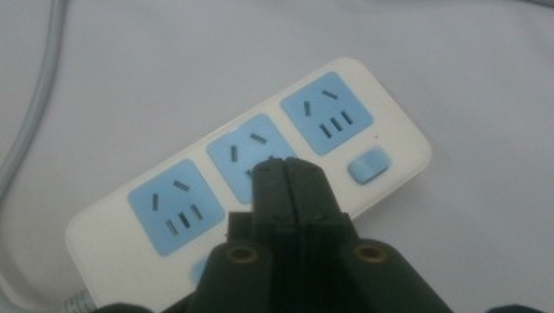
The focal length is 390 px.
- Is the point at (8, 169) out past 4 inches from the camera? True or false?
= true
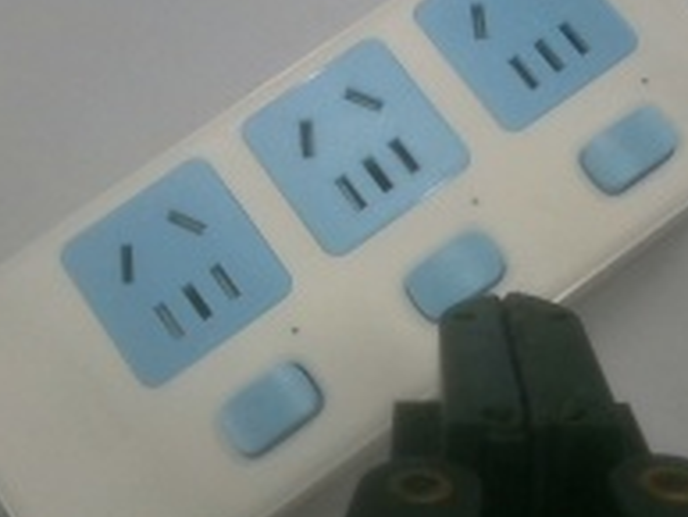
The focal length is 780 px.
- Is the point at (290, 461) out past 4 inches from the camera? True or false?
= true
